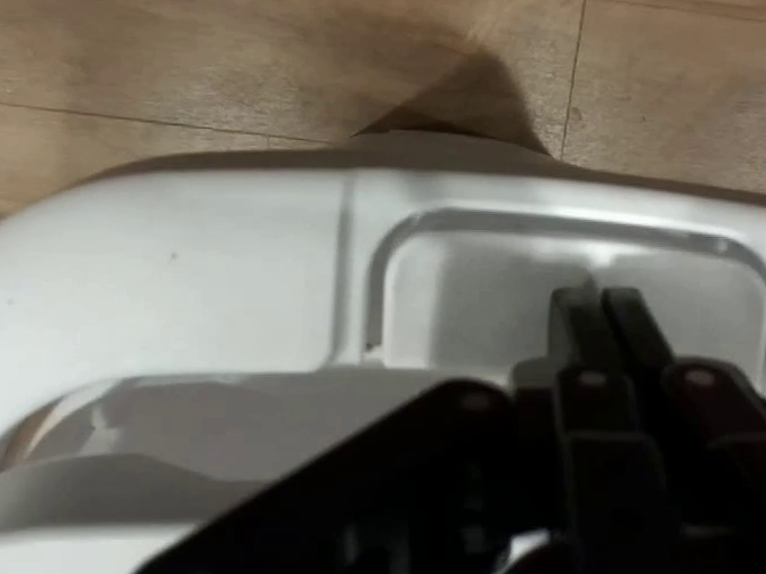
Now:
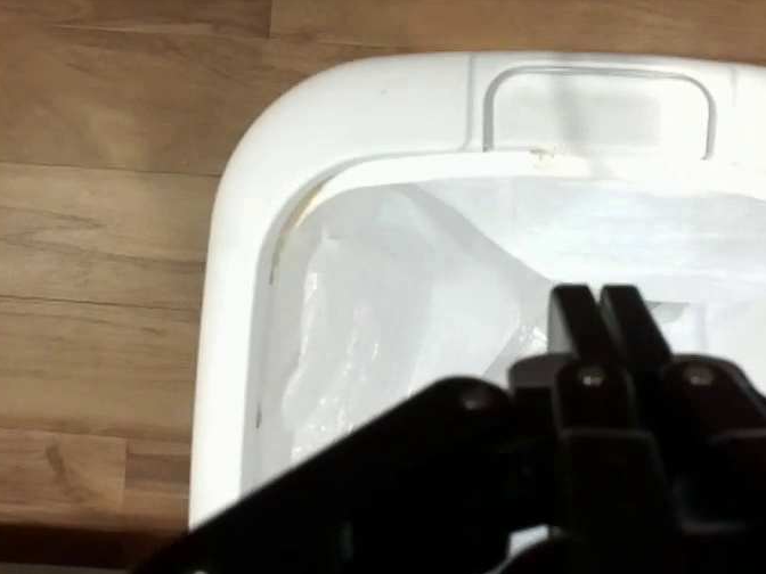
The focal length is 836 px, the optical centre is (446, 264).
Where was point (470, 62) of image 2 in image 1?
[347, 205]
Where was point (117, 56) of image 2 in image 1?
out of view
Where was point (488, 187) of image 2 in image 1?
hidden
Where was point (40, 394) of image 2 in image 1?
out of view
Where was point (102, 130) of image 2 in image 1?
out of view
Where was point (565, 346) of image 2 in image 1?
on the gripper
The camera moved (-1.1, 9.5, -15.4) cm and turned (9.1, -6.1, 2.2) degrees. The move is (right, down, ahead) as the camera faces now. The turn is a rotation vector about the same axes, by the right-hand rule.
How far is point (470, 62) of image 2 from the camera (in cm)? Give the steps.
Same point in image 1: (347, 205)
Lens distortion: small
Corrected for the turn = (347, 205) rotated by (-9.1, 6.1, -2.2) degrees = (437, 340)
Shift in y = 340 - 62 = 278 px
Pixels from centre = 340 - 264 = 76 px
Depth = (focal length * move down - pixels from centre * move ahead) / shift = (836 * 9.5 - 76 * (-15.4)) / 278 = (7942 - (-1170.4)) / 278 = 9112.4 / 278 = 32.8 cm
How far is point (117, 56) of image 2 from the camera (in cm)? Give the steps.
Same point in image 1: out of view, so can't triangulate
Estimated depth ≈ 92.4 cm
